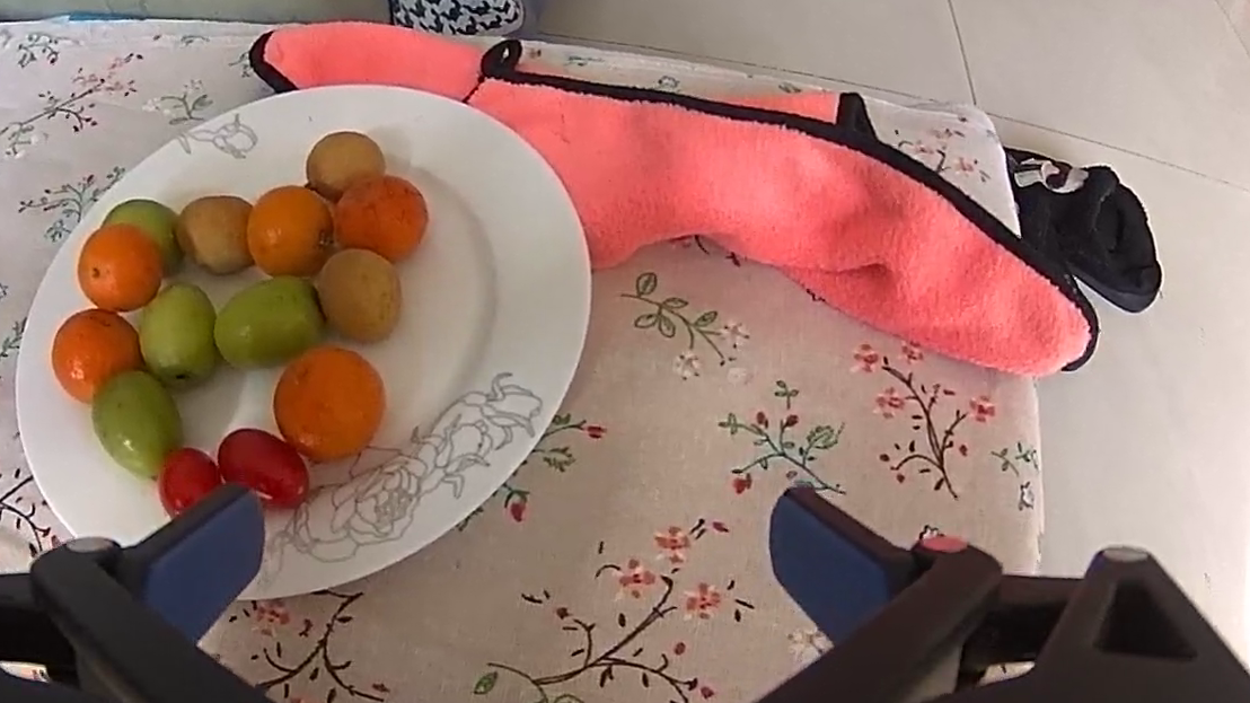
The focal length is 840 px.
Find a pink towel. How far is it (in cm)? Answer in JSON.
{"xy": [793, 184], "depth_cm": 26.2}
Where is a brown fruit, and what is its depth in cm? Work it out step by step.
Location: (360, 286)
Opposite edges: (318, 295), (401, 295)
Apparent size = 401 − 318 = 83 px
Physical size ≈ 2.6 cm
Depth = focal length × physical size ÷ apparent size = 840 × 2.6 ÷ 83 = 26.3 cm
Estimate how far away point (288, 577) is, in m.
0.21
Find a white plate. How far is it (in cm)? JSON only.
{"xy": [480, 361], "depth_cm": 25.6}
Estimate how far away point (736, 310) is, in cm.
28.3
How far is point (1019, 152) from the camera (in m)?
0.72
